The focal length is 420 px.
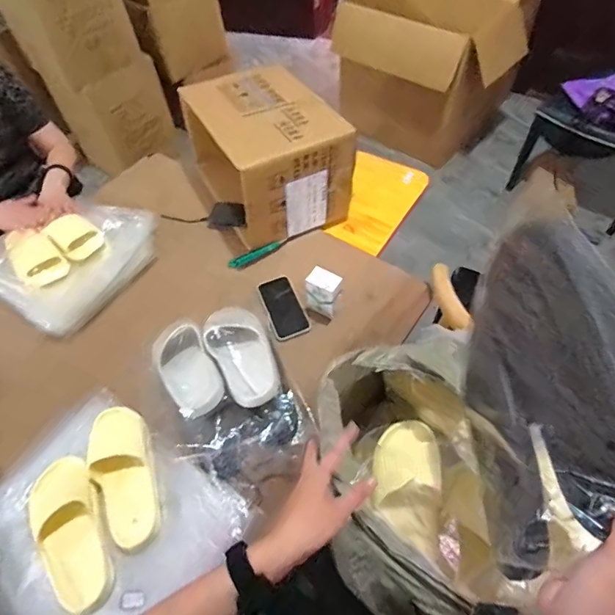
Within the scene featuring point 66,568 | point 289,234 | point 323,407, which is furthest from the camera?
point 289,234

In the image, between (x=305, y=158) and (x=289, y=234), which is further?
(x=289, y=234)

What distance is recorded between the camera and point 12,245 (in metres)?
0.98

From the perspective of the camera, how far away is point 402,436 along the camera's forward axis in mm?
679

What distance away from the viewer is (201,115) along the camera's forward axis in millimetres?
1004

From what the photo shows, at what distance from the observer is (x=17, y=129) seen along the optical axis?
1.15 meters

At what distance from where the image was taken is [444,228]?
2.14 metres

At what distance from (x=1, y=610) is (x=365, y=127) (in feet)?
6.97

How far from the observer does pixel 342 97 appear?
82.89 inches

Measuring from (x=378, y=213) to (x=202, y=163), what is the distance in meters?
0.52

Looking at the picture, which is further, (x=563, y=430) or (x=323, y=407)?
(x=323, y=407)

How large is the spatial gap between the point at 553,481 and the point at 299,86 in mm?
963

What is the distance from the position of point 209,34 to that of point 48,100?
0.78m

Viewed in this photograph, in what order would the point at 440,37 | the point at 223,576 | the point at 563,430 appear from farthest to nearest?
the point at 440,37
the point at 223,576
the point at 563,430

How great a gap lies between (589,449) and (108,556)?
0.69 m

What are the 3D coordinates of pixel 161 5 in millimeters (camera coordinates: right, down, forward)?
(-599, -1235, 1730)

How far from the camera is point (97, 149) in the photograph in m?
1.96

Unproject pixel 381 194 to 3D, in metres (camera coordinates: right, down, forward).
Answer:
(0.212, -0.322, 1.202)

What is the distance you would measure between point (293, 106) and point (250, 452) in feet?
2.41

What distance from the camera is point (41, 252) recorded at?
963mm

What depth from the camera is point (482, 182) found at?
202.9 cm

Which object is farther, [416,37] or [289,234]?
[416,37]

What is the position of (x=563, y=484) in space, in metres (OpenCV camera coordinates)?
(0.200, 0.139, 0.331)
